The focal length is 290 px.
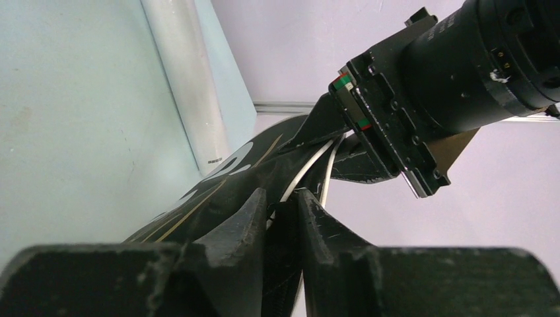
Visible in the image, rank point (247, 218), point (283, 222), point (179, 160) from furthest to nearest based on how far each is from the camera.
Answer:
point (179, 160), point (283, 222), point (247, 218)

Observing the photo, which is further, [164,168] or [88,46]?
[164,168]

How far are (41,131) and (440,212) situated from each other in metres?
0.760

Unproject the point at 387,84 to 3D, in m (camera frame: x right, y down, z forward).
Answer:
(0.052, -0.036, 0.139)

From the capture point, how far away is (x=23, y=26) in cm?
24.4

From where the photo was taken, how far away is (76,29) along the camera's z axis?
0.952ft

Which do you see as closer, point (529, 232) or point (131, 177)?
point (131, 177)

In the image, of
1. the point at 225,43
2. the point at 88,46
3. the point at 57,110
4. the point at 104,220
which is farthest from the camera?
the point at 225,43

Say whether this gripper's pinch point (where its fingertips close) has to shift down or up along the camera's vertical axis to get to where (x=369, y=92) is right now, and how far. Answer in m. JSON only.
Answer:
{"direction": "up", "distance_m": 0.051}

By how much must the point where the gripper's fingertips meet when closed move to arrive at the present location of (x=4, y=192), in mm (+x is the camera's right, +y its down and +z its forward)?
(-233, 10, 87)

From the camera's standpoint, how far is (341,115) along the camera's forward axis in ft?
0.505

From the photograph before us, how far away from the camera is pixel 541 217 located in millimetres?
642

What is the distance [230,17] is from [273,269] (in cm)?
65.4

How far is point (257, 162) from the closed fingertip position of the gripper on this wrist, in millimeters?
48

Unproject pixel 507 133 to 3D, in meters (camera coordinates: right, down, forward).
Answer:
(0.575, -0.066, 0.718)

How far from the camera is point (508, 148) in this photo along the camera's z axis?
704mm

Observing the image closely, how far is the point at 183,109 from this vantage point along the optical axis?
45.6cm

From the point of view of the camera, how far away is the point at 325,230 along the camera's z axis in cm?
8.7

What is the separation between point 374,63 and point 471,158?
2.371 feet

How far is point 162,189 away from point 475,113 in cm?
42.7

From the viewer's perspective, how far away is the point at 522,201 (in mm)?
660

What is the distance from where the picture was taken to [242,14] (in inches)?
25.15

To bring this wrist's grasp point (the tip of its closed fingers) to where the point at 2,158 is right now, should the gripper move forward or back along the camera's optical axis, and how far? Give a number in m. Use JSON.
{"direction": "forward", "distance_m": 0.085}

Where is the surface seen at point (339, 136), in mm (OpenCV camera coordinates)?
(35, -14, 172)

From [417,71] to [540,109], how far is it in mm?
52

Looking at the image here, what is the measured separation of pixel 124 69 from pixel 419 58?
0.350m

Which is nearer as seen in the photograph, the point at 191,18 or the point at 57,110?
the point at 57,110
